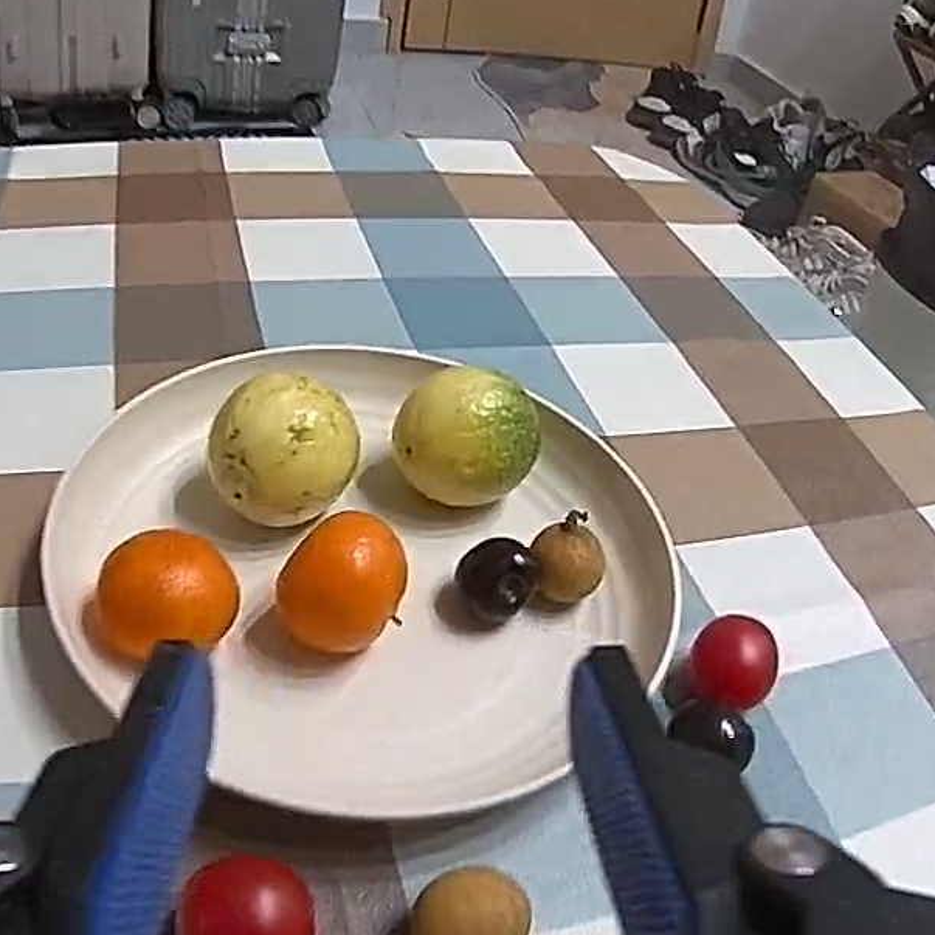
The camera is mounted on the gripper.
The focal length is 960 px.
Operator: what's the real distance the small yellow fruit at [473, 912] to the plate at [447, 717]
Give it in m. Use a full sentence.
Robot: Measured point to point, the small yellow fruit at [473, 912] and the plate at [447, 717] are 0.075 m apart.
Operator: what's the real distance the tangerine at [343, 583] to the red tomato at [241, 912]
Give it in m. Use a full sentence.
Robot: Measured point to point, the tangerine at [343, 583] and the red tomato at [241, 912] are 0.098 m apart.
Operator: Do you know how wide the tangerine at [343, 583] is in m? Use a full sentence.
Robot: Edge to edge, the tangerine at [343, 583] spans 0.042 m.
